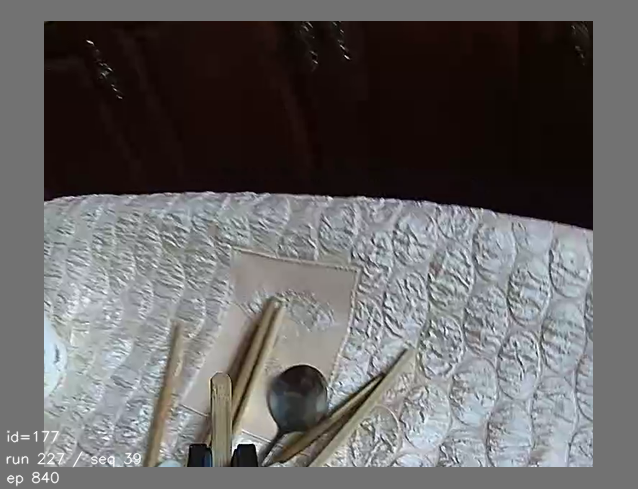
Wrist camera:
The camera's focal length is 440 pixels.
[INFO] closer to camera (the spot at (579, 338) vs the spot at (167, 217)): The spot at (579, 338)
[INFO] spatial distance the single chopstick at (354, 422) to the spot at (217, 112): 70.2 centimeters
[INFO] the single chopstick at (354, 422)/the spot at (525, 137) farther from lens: The spot at (525, 137)
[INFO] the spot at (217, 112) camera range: 81.7 centimeters
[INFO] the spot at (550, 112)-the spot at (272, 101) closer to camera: The spot at (550, 112)
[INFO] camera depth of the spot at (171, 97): 80.6 centimeters
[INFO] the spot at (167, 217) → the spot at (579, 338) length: 33.3 centimeters
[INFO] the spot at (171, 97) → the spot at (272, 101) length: 19.9 centimeters
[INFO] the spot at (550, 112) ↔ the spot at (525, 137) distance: 6.9 centimeters
